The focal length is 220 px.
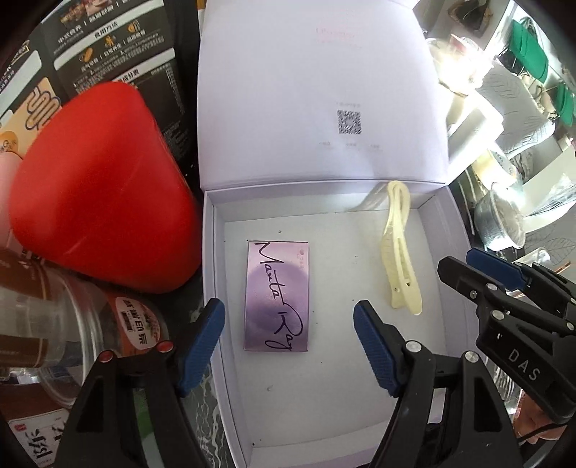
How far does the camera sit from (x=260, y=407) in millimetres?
151

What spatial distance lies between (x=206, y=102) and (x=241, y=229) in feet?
0.377

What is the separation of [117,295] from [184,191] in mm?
90

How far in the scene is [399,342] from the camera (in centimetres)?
7.6

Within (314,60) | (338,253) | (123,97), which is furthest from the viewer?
(338,253)

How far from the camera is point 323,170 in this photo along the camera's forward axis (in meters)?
0.154

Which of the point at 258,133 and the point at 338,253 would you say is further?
the point at 338,253

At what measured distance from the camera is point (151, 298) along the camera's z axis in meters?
0.175

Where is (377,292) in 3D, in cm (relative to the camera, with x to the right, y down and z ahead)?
(8.5, 4.5, 19.0)

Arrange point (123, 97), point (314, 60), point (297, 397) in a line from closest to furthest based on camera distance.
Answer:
point (123, 97), point (314, 60), point (297, 397)

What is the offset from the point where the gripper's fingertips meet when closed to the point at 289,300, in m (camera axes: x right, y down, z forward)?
(0.002, 0.009, 0.037)

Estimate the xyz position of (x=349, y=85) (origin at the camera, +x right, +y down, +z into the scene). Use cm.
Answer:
(4.9, -12.4, 13.6)

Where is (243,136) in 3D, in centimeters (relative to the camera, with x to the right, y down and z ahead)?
(-3.1, -7.5, 14.0)

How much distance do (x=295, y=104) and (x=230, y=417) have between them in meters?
0.225

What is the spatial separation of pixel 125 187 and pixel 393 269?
0.198 m

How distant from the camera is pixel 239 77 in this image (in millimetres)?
126

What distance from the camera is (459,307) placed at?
0.163m

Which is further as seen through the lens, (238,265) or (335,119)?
(238,265)

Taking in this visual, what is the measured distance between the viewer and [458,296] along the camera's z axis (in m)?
0.166

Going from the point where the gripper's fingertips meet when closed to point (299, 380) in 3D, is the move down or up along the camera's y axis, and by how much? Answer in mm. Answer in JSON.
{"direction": "down", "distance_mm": 81}

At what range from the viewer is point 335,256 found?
197 mm

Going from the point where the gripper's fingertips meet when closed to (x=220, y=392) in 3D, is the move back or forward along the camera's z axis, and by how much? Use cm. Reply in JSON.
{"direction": "back", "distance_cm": 2.0}

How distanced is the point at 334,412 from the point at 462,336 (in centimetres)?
14.5

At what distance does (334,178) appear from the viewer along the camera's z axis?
0.515 feet

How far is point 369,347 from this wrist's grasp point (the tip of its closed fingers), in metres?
0.059

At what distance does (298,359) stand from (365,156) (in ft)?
0.566

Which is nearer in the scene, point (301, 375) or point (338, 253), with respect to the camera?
point (301, 375)
